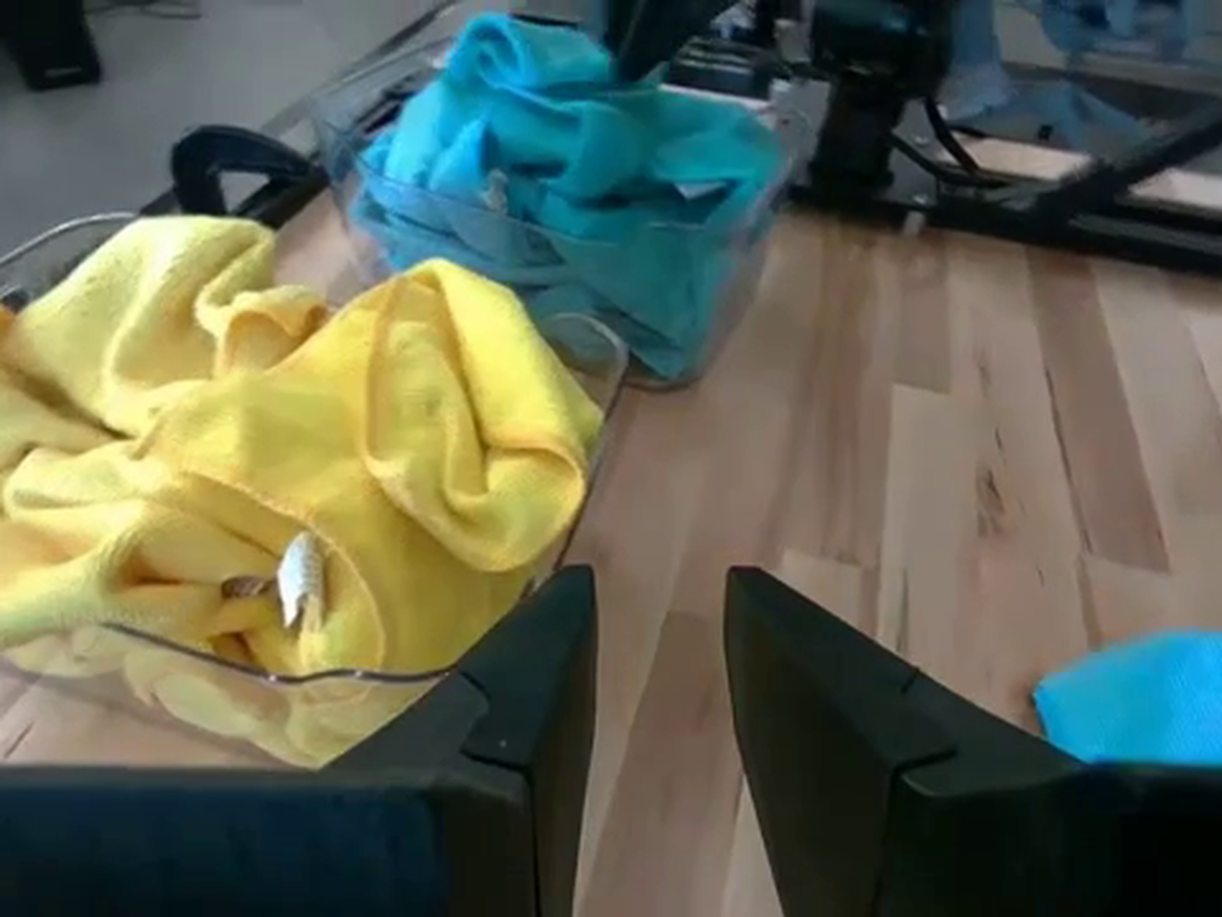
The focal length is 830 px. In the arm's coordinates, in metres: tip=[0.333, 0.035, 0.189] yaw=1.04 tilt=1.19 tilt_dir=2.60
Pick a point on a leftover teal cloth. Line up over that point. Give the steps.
Leftover teal cloth: at (1200, 701)
Where the gripper would land: below the image
Error right in the image: about 0.222 m
Error up in the image: about 0.101 m
Image right, in the arm's axes = (cos(yaw), sin(yaw)) = (cos(1.04), sin(1.04)) = (0.506, 0.862)
Image up, in the arm's axes = (-sin(yaw), cos(yaw)) = (-0.862, 0.506)
Move = error right * image right + error up * image up = 0.222 * (0.506, 0.862) + 0.101 * (-0.862, 0.506) = (0.025, 0.242) m
Goal = tip + move = (0.333, 0.035) + (0.025, 0.242) = (0.358, 0.277) m
Length of the move = sqrt(0.025^2 + 0.242^2) = 0.243 m
Lined up before the move (within 0.02 m)? 0.243 >= 0.02, so no
